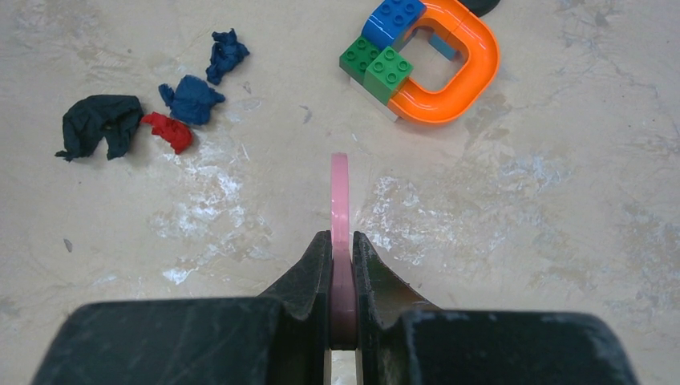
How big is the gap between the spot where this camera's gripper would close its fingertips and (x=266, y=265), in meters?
0.218

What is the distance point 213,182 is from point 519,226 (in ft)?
1.051

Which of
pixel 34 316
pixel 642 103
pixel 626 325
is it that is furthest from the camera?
pixel 642 103

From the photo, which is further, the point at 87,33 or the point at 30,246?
the point at 87,33

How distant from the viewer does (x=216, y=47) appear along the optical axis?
13.93 inches

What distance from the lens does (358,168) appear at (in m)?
0.363

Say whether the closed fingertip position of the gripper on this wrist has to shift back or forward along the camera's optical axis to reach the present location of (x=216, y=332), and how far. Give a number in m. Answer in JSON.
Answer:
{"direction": "back", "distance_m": 0.115}

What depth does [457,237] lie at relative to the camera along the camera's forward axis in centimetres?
35.9

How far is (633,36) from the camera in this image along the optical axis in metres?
0.397

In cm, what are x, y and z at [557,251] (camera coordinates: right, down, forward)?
(22.2, 5.7, 36.2)

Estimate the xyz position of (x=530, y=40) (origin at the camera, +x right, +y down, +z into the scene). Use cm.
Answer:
(20.8, -17.7, 39.0)

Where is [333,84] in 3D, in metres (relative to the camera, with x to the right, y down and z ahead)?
(-0.014, -0.121, 0.373)

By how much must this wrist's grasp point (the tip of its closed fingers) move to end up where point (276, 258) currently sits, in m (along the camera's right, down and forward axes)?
(-0.069, 0.035, 0.201)

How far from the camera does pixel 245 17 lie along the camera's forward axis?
1.240ft

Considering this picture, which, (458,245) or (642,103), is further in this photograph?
(642,103)

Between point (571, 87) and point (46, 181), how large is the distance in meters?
0.567

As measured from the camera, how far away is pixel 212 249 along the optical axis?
34.7 cm

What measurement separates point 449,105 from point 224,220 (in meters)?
0.251

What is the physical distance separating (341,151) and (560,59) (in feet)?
0.886

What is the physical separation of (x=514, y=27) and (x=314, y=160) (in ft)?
0.895

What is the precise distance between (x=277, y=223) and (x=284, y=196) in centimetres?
2.8

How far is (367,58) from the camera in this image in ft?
1.102

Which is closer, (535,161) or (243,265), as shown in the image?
(243,265)

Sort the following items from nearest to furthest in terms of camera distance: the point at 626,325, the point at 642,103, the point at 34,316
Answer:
the point at 34,316 → the point at 626,325 → the point at 642,103

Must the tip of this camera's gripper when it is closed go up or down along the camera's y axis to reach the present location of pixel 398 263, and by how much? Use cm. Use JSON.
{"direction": "down", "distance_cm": 4.1}

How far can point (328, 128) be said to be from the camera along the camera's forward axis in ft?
1.204

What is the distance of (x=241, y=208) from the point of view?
0.353 meters
